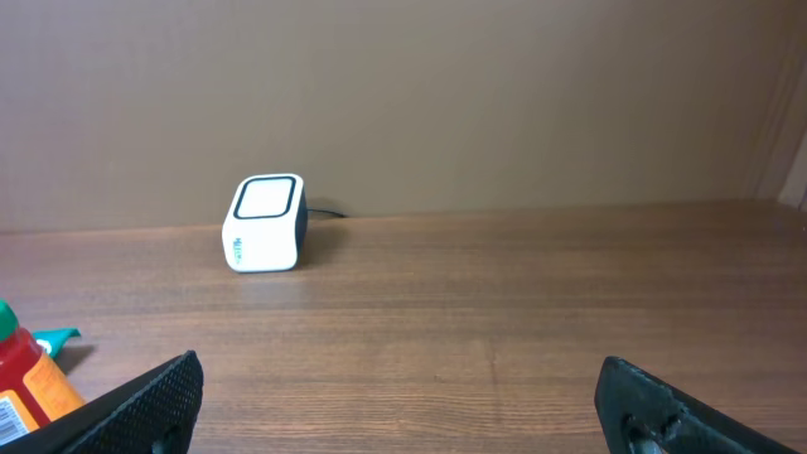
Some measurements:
If the camera were rotated 180 degrees about its viewing axis, would the red bottle located at (40,397) appear to the left of the gripper?
no
Relative to the pale green packet located at (52,339), which way, left or right in the camera view, is the gripper's sideways misalignment?
right
With the camera's rightward direction counted as positive, is the sideways correction the gripper needs to line up with the red bottle located at (40,397) negative or positive?
negative
